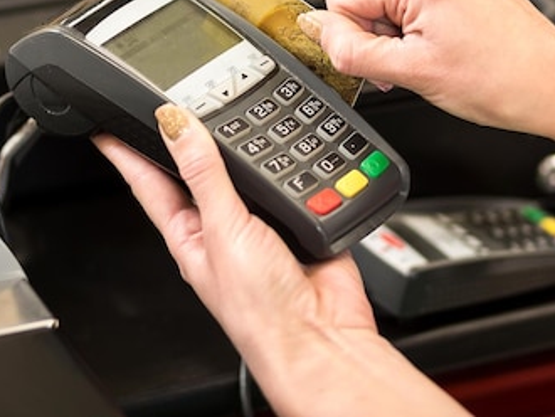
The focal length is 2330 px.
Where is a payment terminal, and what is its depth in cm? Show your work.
Position in the image: (226, 95)
Edge pixels: (47, 24), (401, 202)
Apparent size = √((401 − 47)² + (202 − 24)²) = 396 px
Physical size ≈ 16.3 cm
Depth = focal length × physical size ÷ apparent size = 2330 × 16.3 ÷ 396 = 95.9 cm
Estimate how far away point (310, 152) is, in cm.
95.0
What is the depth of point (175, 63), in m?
0.963
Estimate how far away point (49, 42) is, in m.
0.951
